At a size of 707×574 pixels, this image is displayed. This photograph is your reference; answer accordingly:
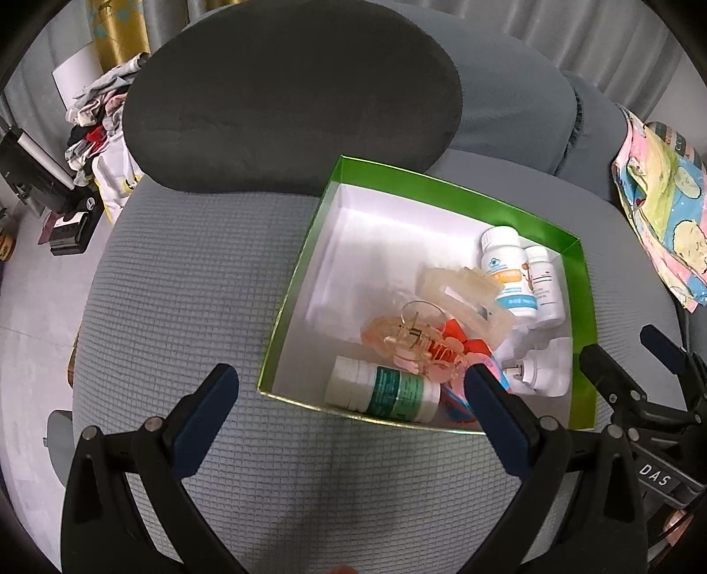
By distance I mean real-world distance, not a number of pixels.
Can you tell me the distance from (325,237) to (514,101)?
410 millimetres

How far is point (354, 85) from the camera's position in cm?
21.5

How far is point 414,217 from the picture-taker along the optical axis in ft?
0.885

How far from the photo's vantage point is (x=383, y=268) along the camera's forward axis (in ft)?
0.853

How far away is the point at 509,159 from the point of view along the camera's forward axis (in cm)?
41.1

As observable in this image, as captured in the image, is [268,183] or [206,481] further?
[268,183]

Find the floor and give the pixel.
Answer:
(26,331)

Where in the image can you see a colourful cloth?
(663, 207)

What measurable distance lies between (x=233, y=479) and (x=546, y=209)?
523mm

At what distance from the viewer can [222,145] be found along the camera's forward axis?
0.754 ft

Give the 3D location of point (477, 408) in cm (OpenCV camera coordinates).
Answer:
(4.9, 4.7, 9.2)

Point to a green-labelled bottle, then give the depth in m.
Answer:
(384, 390), 0.177 m

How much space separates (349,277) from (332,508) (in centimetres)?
20.8

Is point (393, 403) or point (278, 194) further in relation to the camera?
point (278, 194)

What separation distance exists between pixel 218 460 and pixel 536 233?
0.375 m

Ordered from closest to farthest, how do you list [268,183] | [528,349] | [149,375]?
[149,375] → [528,349] → [268,183]

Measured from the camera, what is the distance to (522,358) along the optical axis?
0.231m

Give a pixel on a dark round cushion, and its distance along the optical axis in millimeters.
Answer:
(291, 97), 217 millimeters

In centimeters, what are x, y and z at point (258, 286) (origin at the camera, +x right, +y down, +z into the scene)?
(-8.9, -0.2, 24.1)

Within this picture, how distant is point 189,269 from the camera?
0.240 m

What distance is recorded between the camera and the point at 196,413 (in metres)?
0.070
